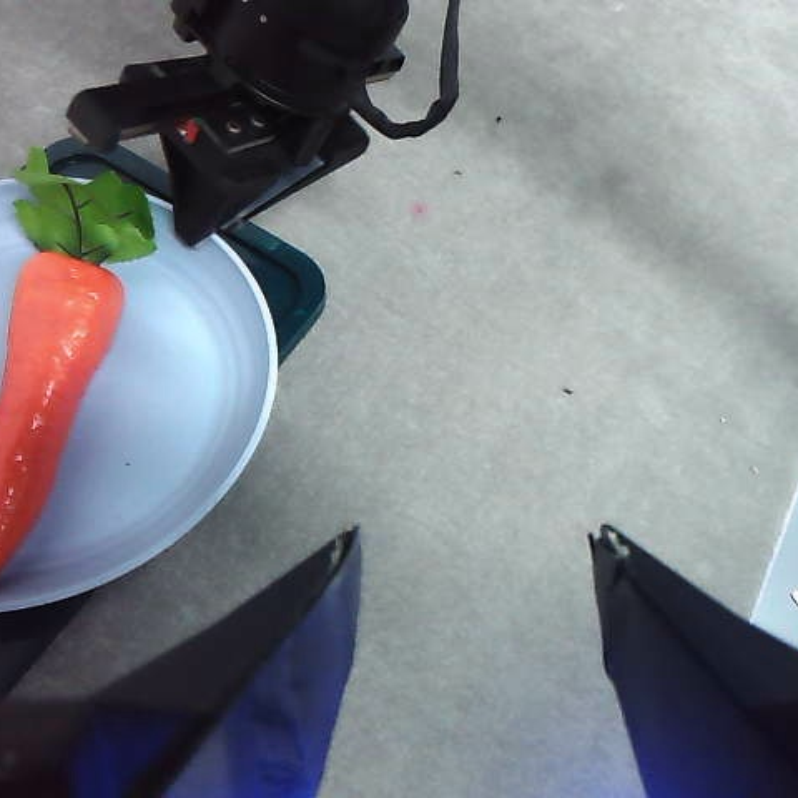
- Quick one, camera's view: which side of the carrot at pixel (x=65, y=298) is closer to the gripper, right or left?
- Right
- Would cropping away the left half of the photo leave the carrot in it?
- No
